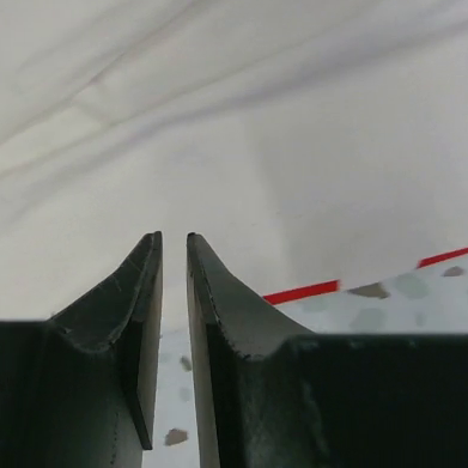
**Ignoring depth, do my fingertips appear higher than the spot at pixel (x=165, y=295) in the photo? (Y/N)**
Y.

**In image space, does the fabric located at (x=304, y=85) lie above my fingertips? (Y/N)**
Y.

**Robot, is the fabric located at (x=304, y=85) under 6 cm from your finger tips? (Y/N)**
N.

